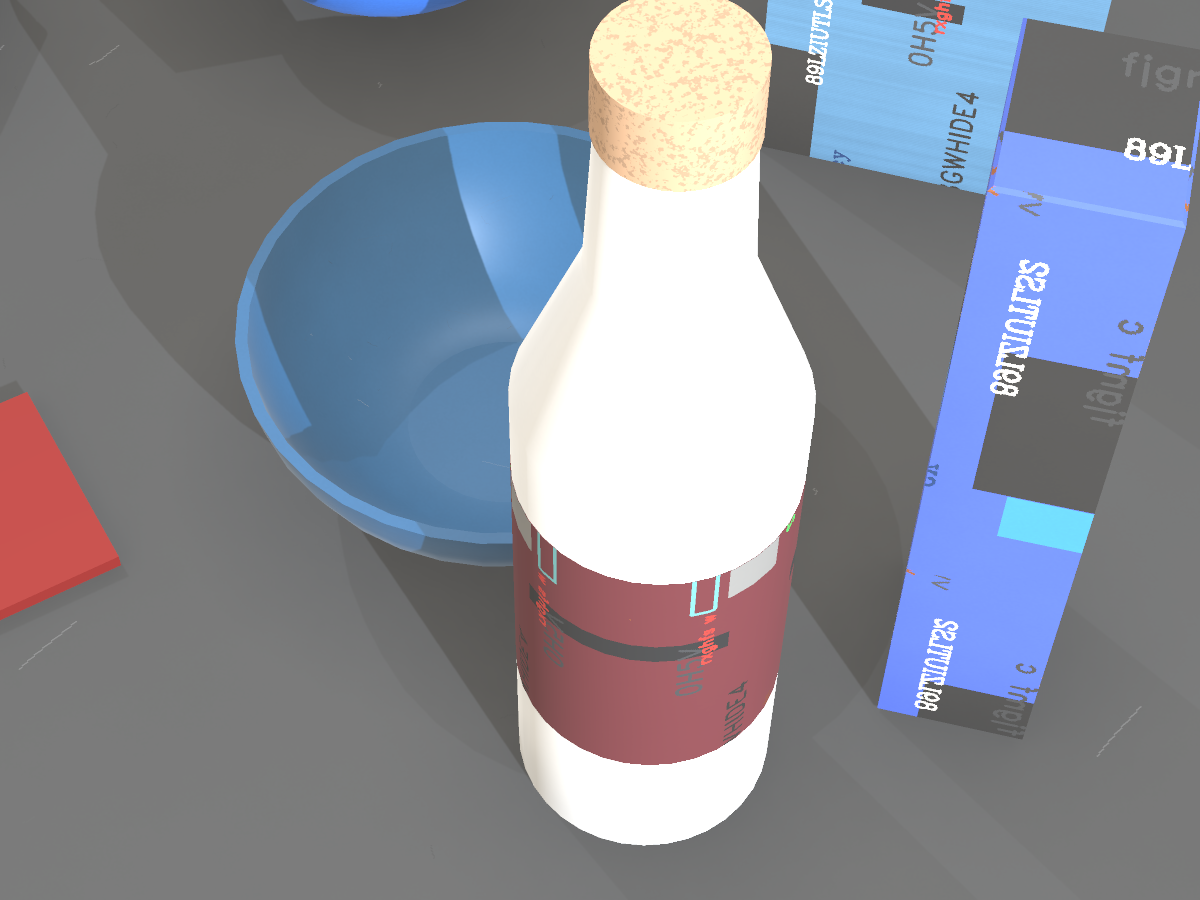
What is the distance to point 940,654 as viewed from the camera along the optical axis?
1.864ft

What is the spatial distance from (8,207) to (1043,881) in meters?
0.336

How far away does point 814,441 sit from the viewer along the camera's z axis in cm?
64.1

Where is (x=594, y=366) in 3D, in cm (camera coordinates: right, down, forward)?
(-0.1, -1.5, 44.7)

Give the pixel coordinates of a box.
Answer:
[1042, 364]

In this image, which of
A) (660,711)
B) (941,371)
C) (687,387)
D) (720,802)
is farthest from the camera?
(941,371)

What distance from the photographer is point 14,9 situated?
728 mm

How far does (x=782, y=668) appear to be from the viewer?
0.602 meters

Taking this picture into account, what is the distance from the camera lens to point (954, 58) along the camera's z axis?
0.651 metres

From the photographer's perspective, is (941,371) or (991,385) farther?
(941,371)

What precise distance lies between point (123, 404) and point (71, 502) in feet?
0.116

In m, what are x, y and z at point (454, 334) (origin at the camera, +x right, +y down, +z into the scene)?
(-0.039, -0.031, 0.654)

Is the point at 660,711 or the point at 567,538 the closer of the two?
the point at 567,538

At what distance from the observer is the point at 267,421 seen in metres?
0.585

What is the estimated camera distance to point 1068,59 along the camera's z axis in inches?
18.01

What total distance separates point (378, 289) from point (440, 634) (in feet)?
0.327

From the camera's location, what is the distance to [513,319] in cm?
65.7

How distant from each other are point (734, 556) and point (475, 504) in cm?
15.6
